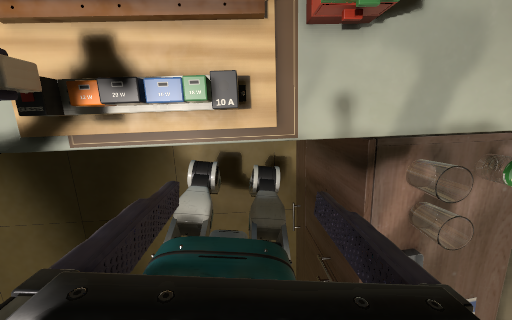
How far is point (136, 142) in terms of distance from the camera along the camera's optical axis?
0.43 meters

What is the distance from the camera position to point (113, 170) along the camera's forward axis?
128.0 centimetres

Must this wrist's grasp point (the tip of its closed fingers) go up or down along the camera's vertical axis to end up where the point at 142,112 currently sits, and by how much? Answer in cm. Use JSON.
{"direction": "up", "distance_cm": 11.9}

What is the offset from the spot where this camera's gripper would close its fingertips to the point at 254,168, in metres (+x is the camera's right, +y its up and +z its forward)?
(0.001, 0.002, 0.673)

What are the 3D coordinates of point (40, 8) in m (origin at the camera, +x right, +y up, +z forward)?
(-0.343, 0.241, 0.343)

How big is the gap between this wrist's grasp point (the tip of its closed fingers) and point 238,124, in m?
0.24

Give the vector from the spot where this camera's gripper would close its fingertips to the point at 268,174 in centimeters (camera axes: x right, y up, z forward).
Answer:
(5.7, -2.2, 66.4)

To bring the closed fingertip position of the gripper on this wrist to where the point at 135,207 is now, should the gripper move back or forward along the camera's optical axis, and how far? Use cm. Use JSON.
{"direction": "back", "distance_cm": 6.8}

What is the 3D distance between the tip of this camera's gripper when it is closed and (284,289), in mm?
137

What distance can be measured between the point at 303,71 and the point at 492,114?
0.42 metres

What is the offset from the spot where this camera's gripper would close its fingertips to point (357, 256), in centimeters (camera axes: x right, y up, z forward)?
(6.9, -2.2, -7.3)

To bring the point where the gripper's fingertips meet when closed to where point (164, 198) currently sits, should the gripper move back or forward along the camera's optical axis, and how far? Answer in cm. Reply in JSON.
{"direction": "back", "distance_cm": 4.5}

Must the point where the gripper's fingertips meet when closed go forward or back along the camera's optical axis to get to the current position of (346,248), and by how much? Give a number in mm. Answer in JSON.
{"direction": "back", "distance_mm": 61}

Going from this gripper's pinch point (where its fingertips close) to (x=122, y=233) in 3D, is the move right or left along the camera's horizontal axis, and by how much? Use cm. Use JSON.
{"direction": "left", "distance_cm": 6.1}

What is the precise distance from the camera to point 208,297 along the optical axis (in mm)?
63

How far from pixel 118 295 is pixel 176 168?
4.309 ft

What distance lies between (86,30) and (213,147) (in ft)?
3.04

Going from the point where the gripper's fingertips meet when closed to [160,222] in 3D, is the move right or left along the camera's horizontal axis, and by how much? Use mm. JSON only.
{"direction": "left", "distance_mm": 62}

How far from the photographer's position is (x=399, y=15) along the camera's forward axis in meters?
0.41

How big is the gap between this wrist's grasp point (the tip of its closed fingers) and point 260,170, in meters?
0.67
